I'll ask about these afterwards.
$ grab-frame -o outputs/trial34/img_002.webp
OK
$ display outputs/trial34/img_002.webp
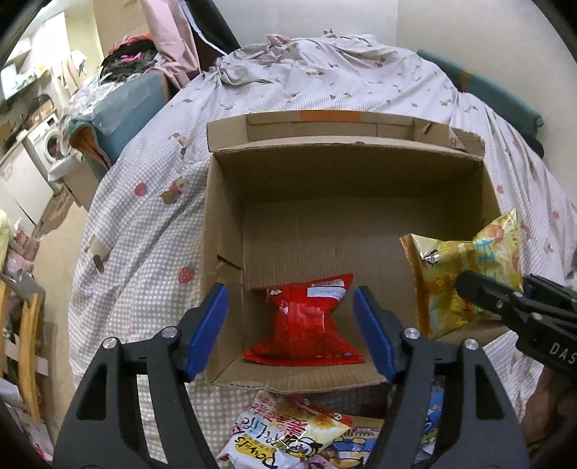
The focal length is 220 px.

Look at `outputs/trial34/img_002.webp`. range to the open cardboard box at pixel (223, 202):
0.190 m
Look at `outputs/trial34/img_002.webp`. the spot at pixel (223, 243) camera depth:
0.185 m
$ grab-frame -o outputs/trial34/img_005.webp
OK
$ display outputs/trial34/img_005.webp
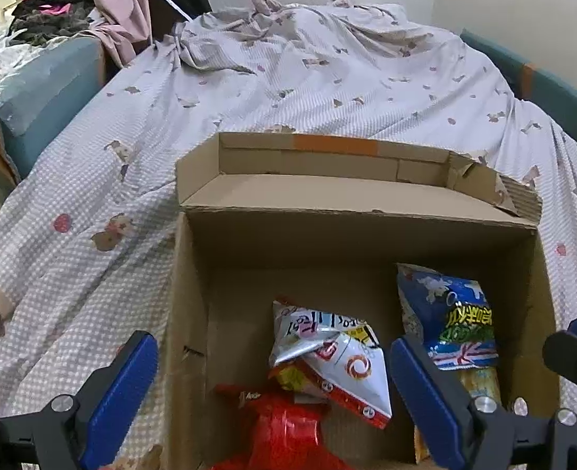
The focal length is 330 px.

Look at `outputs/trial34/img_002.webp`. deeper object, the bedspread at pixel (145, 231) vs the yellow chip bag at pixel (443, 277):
the bedspread
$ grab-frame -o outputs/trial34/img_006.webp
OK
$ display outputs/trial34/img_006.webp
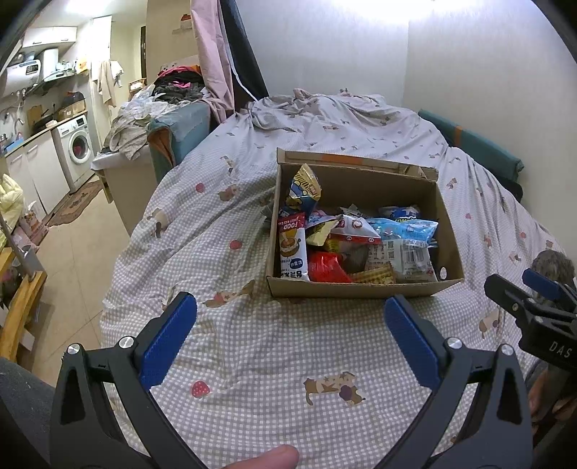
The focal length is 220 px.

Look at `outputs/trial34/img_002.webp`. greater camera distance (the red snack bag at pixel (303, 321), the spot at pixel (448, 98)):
the spot at pixel (448, 98)
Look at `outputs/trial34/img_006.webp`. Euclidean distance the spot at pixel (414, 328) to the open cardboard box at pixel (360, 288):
0.183 m
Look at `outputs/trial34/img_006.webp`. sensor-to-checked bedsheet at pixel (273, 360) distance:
0.232 m
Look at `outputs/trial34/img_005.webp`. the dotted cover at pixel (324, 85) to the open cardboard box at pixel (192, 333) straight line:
0.698 m
